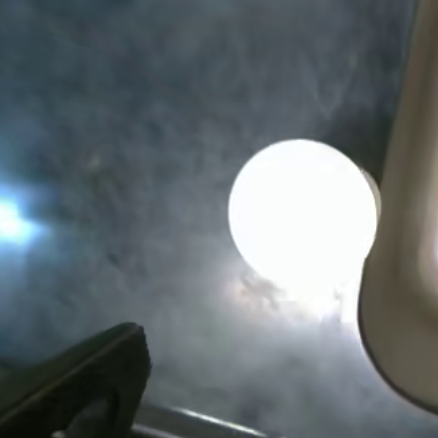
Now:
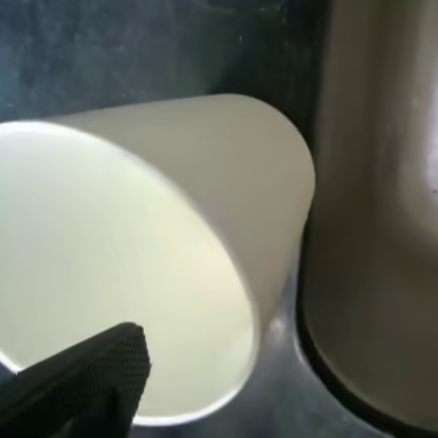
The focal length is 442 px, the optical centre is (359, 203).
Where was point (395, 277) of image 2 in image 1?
[417, 329]
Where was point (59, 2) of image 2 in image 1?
[256, 120]
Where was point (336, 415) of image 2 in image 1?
[379, 388]
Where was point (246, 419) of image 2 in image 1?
[313, 394]
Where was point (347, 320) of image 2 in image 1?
[385, 335]
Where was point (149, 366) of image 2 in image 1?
moved
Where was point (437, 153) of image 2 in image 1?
out of view
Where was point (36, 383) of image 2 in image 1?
on the gripper
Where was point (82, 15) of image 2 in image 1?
[266, 126]
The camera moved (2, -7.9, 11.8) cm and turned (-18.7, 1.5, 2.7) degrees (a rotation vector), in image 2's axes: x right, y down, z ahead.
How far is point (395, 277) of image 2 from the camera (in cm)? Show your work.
In image 1: (417, 329)
Lens distortion: small
With the camera's turn undone = (417, 329) rotated by (18.7, -1.5, -2.7) degrees = (406, 179)
Parallax in y = 179 − 277 = -98 px
Pixels from centre = 179 − 203 = -24 px
Depth = (focal length × move down − pixels from centre × move ahead) / parallax = (442 × (-7.9) − (-24) × 11.8) / (-98) = (-3491.8 − (-283.2)) / (-98) = -3208.6 / (-98) = 32.7 cm
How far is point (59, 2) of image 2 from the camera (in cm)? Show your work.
In image 1: (256, 120)
Lens distortion: small
With the camera's turn undone = (256, 120) rotated by (18.7, -1.5, -2.7) degrees = (222, -40)
Parallax in x = 222 − 59 = 163 px
Pixels from centre = 222 − 359 = -137 px
Depth = (focal length × move right − pixels from centre × move ahead) / parallax = (442 × 2 − (-137) × 11.8) / 163 = (884 − (-1616.6)) / 163 = 2500.6 / 163 = 15.3 cm
